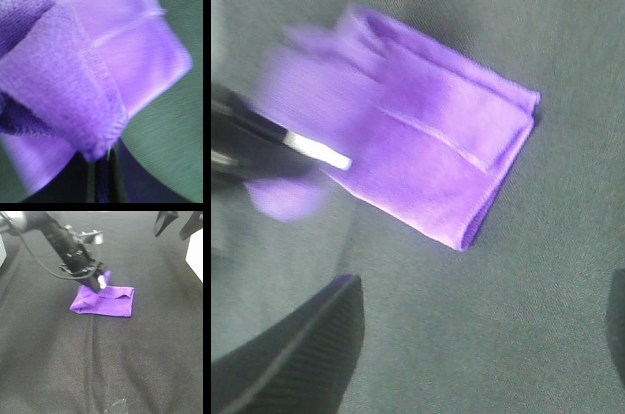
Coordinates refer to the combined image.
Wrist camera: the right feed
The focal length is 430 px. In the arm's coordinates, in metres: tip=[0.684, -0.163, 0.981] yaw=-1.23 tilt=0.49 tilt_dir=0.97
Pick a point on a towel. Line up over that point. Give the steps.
Towel: pixel (415, 147)
Where the gripper would land: (565, 239)
Gap right in the image ≈ -0.128 m
Gap up in the image ≈ 0.078 m
Image right, in the arm's axes = (cos(yaw), sin(yaw)) = (cos(-1.23), sin(-1.23)) = (0.334, -0.942)
Image up, in the arm's axes = (-sin(yaw), cos(yaw)) = (0.942, 0.334)
Move = gap right × image right + gap up × image up = -0.128 × (0.334, -0.942) + 0.078 × (0.942, 0.334) = (0.031, 0.147) m
New position = tip + move = (0.684, -0.163) + (0.031, 0.147) = (0.715, -0.016) m
Distance to move = √(0.031² + 0.147²) = 0.150 m
Already lined up (within 0.02 m)? 0.150 ≥ 0.02, so no
